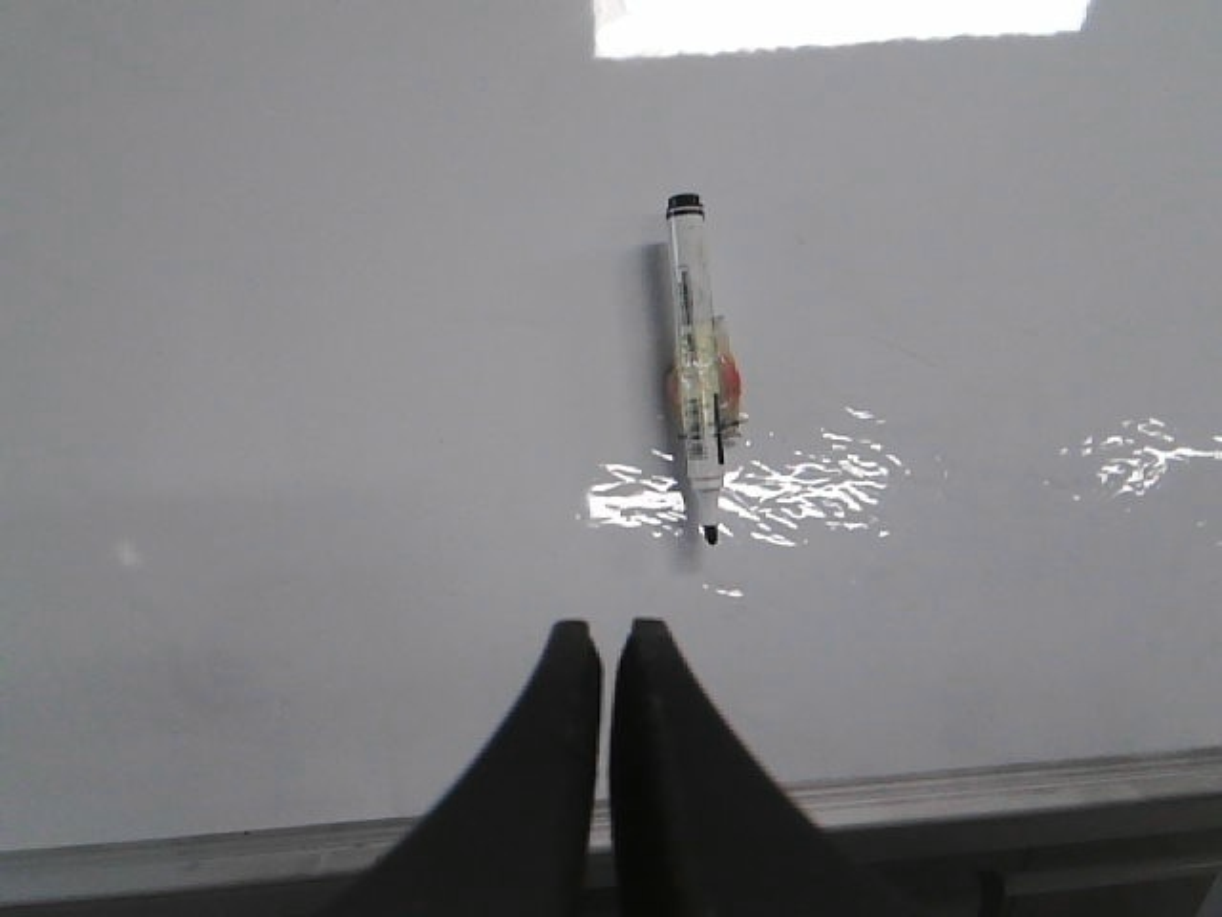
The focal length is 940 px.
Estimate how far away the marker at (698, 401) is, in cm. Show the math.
True size ≈ 13.2 cm
Edge pixels: (687, 193), (707, 540)
Size in pixels = √((707 − 687)² + (540 − 193)²) = 348 px
Depth = focal length × true size ÷ size in pixels = 940 × 13.2 ÷ 348 = 35.7 cm
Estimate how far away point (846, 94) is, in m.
0.399
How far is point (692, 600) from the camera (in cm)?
37.1
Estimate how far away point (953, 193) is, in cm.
40.0
